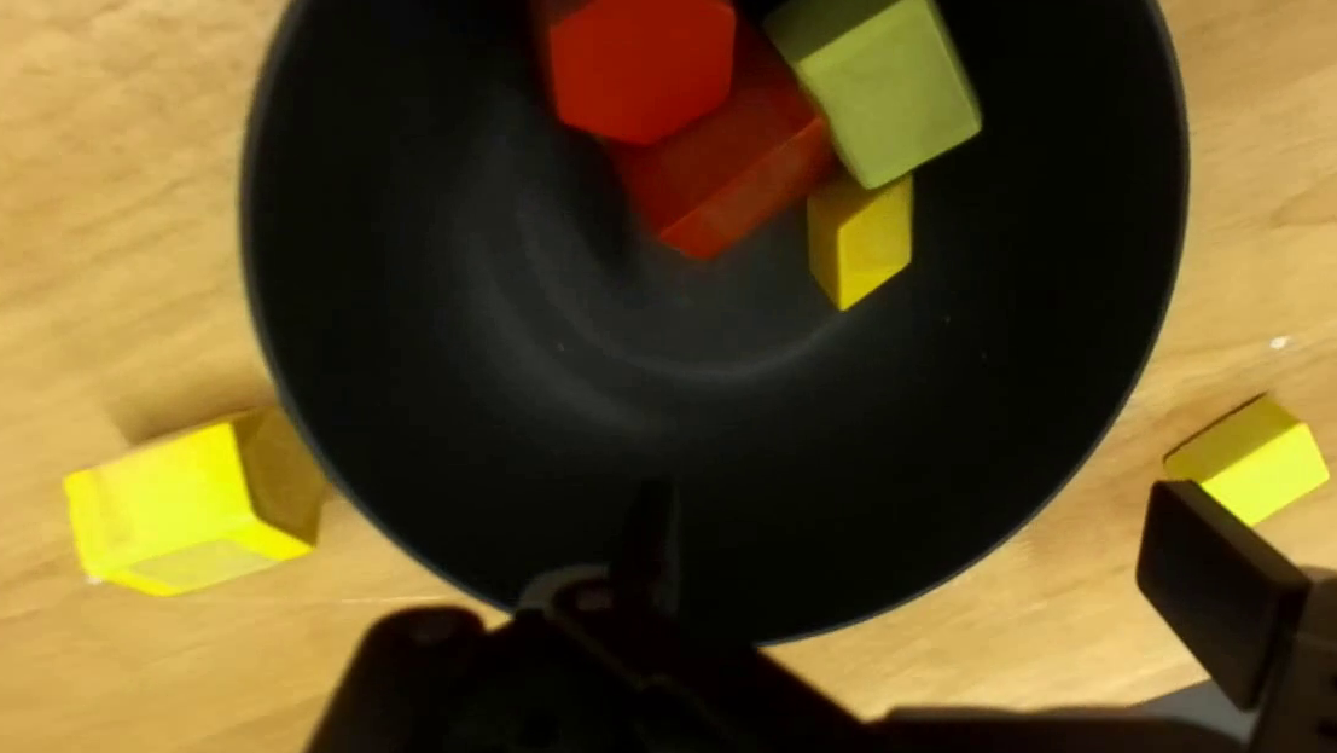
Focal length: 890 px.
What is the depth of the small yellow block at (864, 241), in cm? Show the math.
True size ≈ 2.4 cm
Edge pixels: (808, 243), (911, 241)
Size in pixels = √((911 - 808)² + (243 - 241)²) = 103 px
Distance = focal length × true size / size in pixels = 890 × 2.4 / 103 = 20.7 cm
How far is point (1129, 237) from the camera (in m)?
0.174
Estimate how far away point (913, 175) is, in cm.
20.9
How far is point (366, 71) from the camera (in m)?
0.155
